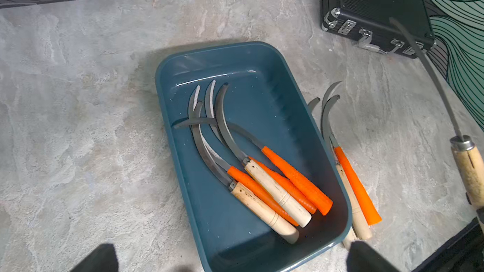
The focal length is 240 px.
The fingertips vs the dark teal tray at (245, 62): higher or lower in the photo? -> Lower
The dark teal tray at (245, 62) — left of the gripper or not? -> Nope
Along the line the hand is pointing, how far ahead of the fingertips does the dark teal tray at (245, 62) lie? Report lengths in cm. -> 41.7
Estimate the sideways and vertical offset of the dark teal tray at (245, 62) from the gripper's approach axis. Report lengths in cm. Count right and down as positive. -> [2.8, 4.1]
